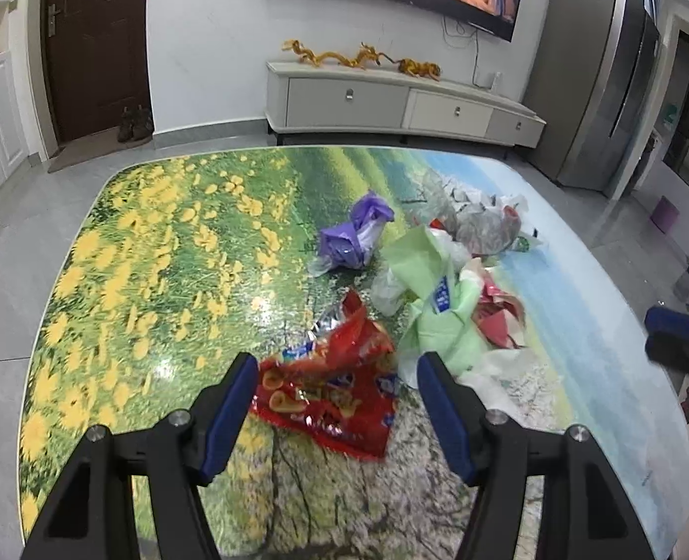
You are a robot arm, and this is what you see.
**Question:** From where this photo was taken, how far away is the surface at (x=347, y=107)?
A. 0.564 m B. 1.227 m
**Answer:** B

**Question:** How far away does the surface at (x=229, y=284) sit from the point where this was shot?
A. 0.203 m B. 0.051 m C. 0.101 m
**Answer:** A

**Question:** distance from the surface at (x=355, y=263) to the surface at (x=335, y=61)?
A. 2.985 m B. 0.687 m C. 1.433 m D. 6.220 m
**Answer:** C

